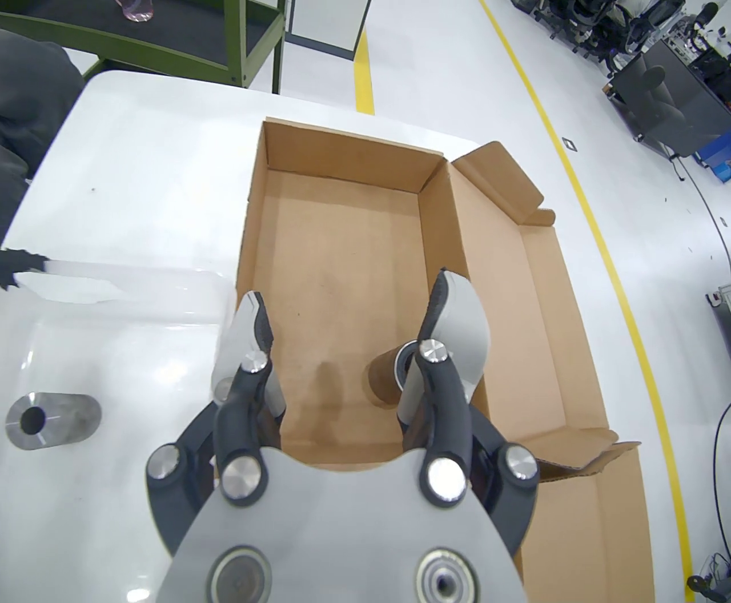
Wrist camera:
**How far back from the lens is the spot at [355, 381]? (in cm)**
Roughly 27.3 cm from the viewpoint.

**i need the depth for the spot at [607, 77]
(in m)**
Close to 2.901 m.

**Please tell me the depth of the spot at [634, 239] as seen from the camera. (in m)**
The depth is 1.658 m.

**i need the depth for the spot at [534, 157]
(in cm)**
That's 162.7 cm.

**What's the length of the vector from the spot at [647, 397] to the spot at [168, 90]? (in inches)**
Around 80.5 in, point to point.

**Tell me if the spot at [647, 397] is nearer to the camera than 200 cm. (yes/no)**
Yes

